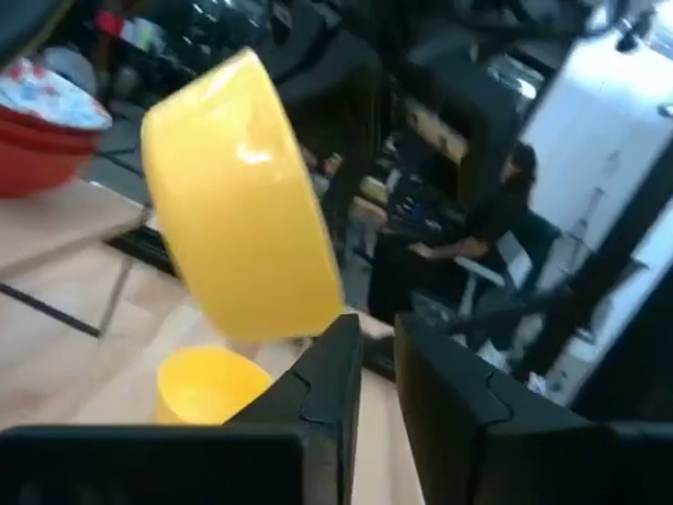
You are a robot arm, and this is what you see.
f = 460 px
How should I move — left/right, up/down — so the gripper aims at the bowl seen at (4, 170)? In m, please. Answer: Shift 0.228 metres left and 0.008 metres up.
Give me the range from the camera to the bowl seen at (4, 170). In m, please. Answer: I'd estimate 0.292 metres.
